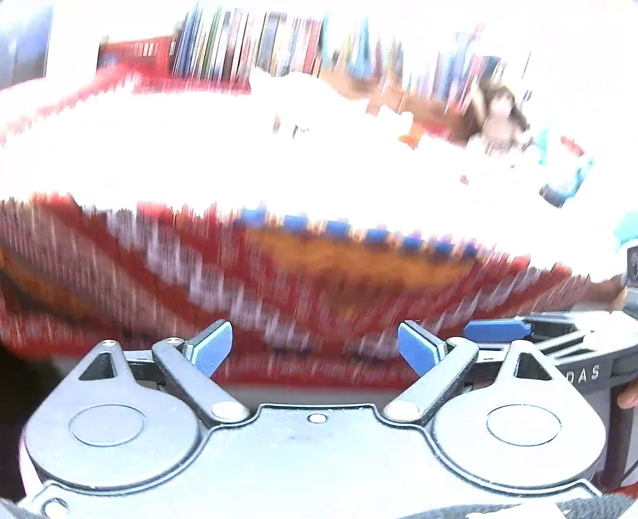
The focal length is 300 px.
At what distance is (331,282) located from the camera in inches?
9.69

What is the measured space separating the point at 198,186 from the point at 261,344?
0.530 ft

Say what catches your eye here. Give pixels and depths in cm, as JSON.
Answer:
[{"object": "hanging red patterned cloth", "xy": [319, 280], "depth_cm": 24.4}]

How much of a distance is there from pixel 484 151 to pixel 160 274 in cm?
79.8

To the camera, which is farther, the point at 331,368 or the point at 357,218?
the point at 331,368

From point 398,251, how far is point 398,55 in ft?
2.315

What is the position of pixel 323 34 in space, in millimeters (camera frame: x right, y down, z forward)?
(17, -560, 620)

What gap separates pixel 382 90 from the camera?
28.16 inches

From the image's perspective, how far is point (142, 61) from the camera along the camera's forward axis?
1.738 ft

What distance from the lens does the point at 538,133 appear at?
0.547 metres

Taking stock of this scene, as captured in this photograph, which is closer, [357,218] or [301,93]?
[357,218]

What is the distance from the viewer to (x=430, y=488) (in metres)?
0.035

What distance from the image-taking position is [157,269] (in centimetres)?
22.2

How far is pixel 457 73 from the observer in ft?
2.252

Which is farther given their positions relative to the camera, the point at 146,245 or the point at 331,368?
the point at 331,368

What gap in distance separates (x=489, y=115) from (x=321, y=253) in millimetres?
716

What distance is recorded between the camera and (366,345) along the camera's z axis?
0.988ft

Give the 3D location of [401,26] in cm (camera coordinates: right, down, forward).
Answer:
(23.2, -61.5, 62.0)
